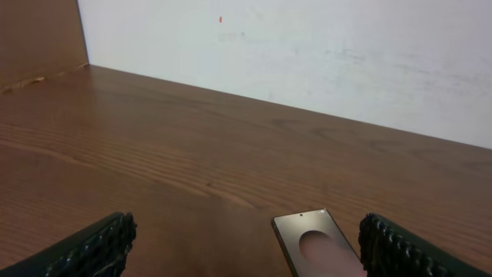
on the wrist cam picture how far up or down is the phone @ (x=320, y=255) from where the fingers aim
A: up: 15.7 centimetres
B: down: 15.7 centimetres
B
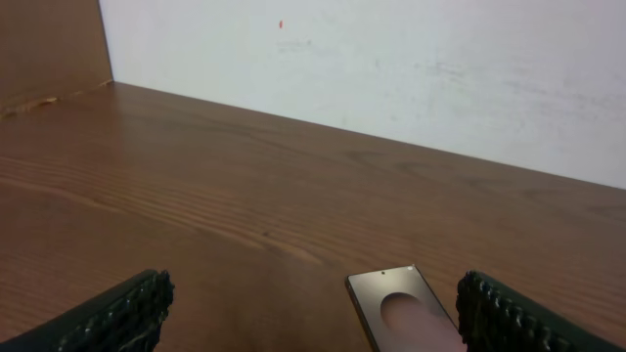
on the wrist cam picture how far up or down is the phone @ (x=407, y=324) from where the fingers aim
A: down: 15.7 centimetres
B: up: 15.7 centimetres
A
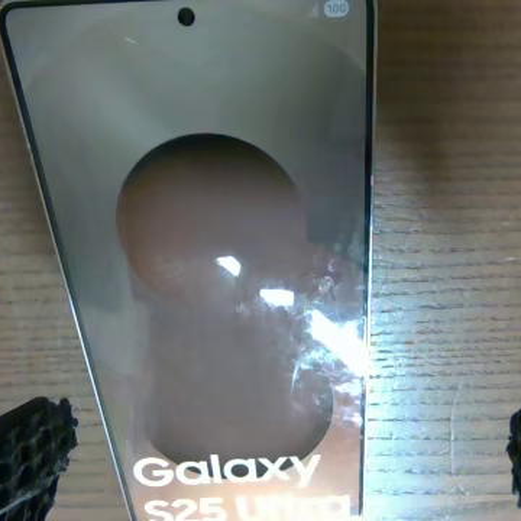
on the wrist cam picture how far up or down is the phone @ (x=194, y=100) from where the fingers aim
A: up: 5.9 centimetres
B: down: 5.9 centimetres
A
